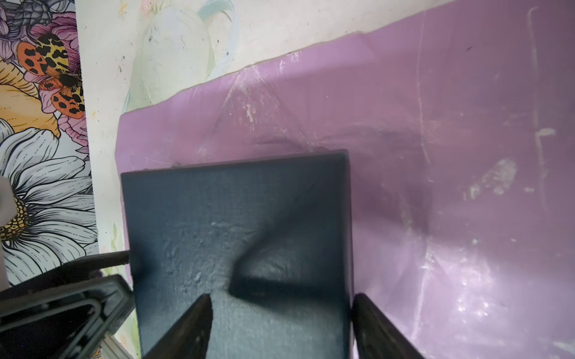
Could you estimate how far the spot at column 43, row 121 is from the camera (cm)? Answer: 41.6
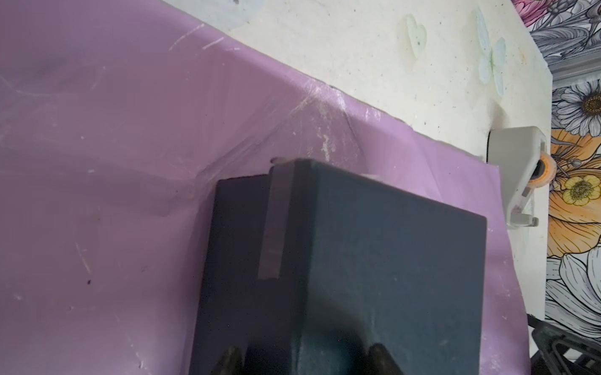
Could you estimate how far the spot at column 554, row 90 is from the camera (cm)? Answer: 64.4
